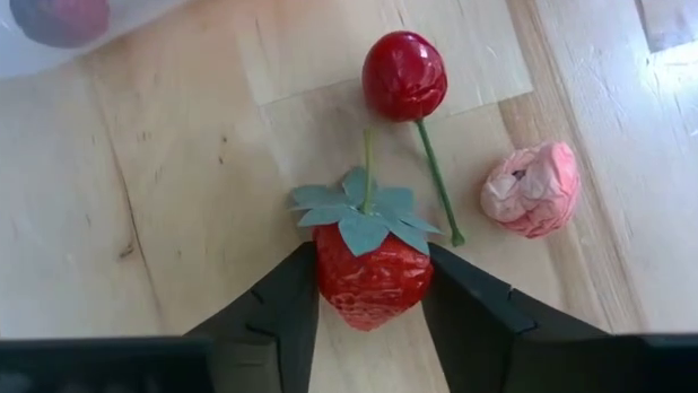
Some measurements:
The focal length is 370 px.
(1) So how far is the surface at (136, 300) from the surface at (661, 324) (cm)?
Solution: ~17.0 centimetres.
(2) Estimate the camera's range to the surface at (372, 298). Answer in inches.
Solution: ~3.6 inches.
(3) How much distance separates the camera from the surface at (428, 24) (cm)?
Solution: ~11.8 centimetres.
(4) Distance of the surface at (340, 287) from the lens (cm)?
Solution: ~9.3 centimetres.
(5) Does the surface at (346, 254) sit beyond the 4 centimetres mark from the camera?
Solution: Yep.
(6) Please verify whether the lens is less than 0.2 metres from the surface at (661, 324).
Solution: Yep.
